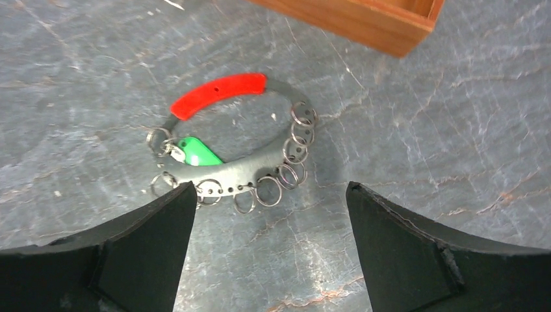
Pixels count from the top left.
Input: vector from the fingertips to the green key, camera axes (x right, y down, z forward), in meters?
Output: (-0.059, -0.017, 0.080)
